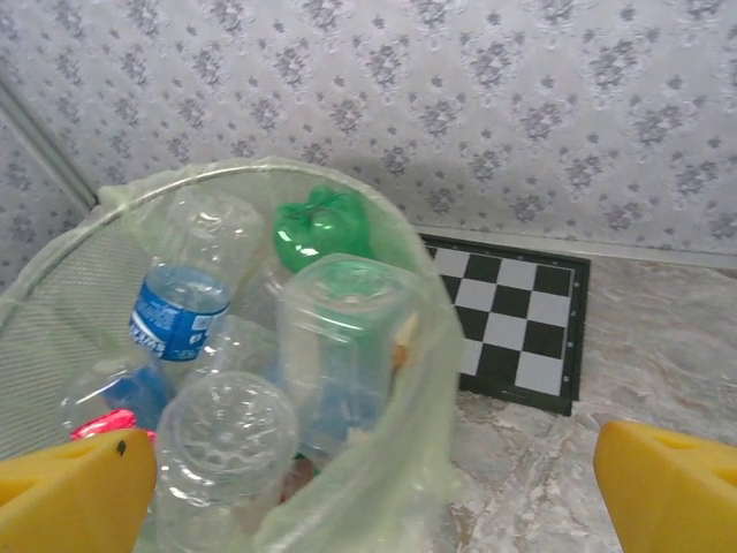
lateral delta fingertips to the blue-labelled bottle Left 132 mm
what depth is the black-and-white chequered board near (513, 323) at ~486 mm
Ignoring left-right and up-down, how far ahead of the fingers along the tool axis is the blue-labelled bottle? ~202 mm
Please say if the black-and-white chequered board is on the left or right of the tool. Right
